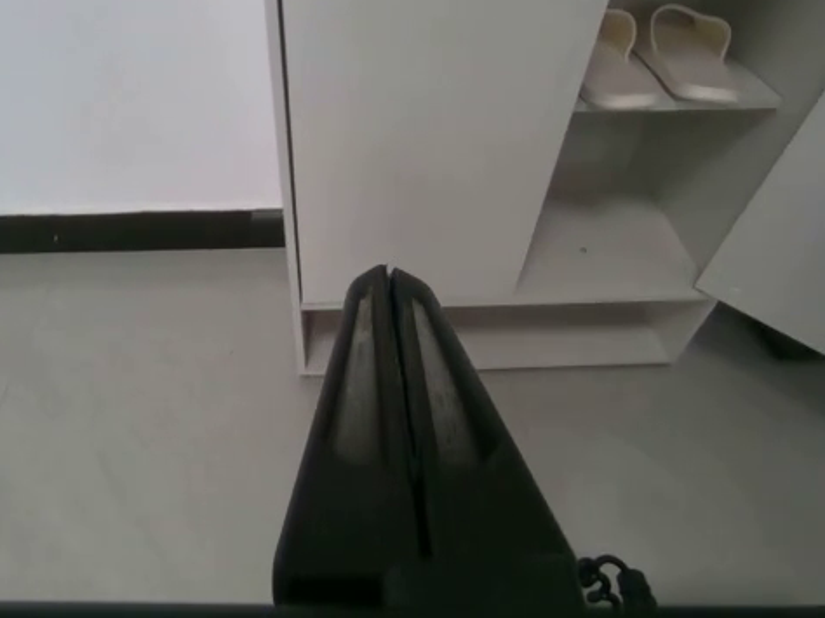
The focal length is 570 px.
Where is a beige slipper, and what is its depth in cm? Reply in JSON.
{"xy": [683, 44], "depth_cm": 69.1}
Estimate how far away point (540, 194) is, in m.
0.634
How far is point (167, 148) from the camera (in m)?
0.912
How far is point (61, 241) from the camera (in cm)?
102.7
